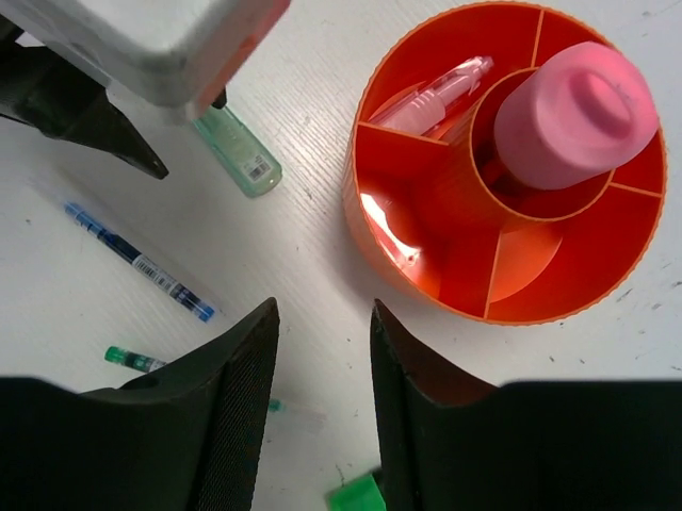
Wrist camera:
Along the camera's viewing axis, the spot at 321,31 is 0.278 metres out.
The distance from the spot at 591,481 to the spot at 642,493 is 0.003 metres.
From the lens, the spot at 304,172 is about 0.274 metres away.
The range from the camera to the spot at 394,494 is 0.083 metres.
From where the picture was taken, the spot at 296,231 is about 0.272 metres away.
